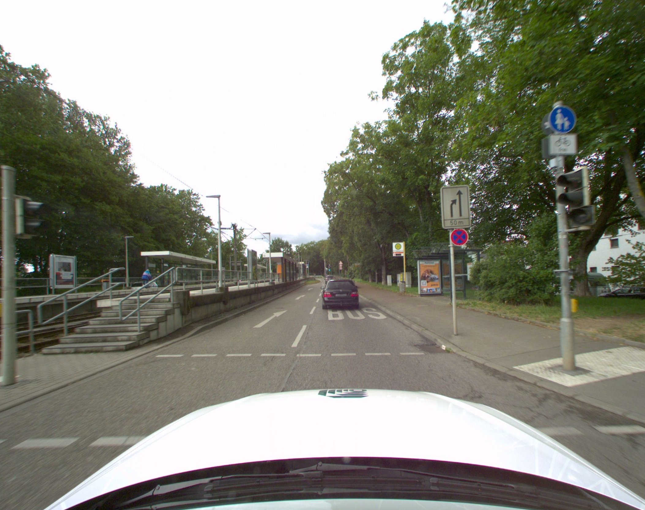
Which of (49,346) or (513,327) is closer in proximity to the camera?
(513,327)

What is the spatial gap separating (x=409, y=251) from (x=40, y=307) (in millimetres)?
21627

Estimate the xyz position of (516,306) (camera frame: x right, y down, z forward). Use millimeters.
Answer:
(6914, 1799, 10060)

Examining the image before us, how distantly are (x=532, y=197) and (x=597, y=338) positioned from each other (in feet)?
38.0

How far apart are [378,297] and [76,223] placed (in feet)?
98.5

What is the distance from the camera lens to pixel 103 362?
556 cm

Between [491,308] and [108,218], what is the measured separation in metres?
36.3

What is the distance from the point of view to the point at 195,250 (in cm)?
5624

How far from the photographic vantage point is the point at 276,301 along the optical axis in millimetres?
19347

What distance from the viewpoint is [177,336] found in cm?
795

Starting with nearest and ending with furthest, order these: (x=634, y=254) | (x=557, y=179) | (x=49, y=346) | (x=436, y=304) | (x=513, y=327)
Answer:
(x=557, y=179), (x=513, y=327), (x=49, y=346), (x=436, y=304), (x=634, y=254)

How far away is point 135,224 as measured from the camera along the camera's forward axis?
39.0 metres

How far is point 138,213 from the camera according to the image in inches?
1605

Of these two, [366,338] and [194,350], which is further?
[366,338]

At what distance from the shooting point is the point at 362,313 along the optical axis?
12264 millimetres

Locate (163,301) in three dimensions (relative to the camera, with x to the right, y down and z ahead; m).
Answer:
(-4.62, 1.38, 8.89)

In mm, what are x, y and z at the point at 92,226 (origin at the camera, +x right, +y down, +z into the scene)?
(-23106, -2780, 31668)

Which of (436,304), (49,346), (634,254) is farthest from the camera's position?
(634,254)

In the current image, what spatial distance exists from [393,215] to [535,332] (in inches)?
690

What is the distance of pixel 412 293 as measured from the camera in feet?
61.6

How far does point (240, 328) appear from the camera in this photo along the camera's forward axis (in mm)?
9307

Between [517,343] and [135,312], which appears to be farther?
[135,312]

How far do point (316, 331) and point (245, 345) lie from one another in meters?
2.27
